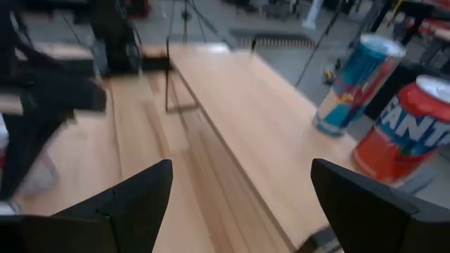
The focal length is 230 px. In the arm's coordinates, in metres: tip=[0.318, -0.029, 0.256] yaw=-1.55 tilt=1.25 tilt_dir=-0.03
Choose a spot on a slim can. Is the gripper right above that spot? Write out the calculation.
Slim can: pixel (377, 55)
Where the gripper would land: below the picture
Gap right in the picture ~ 0.168 m
Gap up in the picture ~ 0.182 m
Picture right, in the arm's axes = (cos(yaw), sin(yaw)) = (cos(-1.55), sin(-1.55)) = (0.021, -1.000)
Picture up, in the arm's axes = (-sin(yaw), cos(yaw)) = (1.000, 0.021)
Move = gap right * picture right + gap up * picture up = 0.168 * (0.021, -1.000) + 0.182 * (1.000, 0.021) = (0.186, -0.164) m
Goal = tip + move = (0.318, -0.029) + (0.186, -0.164) = (0.504, -0.193) m
Length of the move = sqrt(0.186**2 + (-0.164)**2) = 0.248 m
Lined up (within 0.02 m)? 0.248 >= 0.02, so no
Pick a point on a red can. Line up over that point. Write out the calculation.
Red can: pixel (406, 135)
Where the gripper would land: below the picture
Gap right in the picture ~ 0.193 m
Gap up in the picture ~ 0.107 m
Picture right, in the arm's axes = (cos(yaw), sin(yaw)) = (cos(-1.55), sin(-1.55)) = (0.021, -1.000)
Picture up, in the arm's axes = (-sin(yaw), cos(yaw)) = (1.000, 0.021)
Move = gap right * picture right + gap up * picture up = 0.193 * (0.021, -1.000) + 0.107 * (1.000, 0.021) = (0.111, -0.191) m
Goal = tip + move = (0.318, -0.029) + (0.111, -0.191) = (0.429, -0.220) m
Length of the move = sqrt(0.111**2 + (-0.191)**2) = 0.221 m
Already lined up (within 0.02 m)? 0.221 >= 0.02, so no
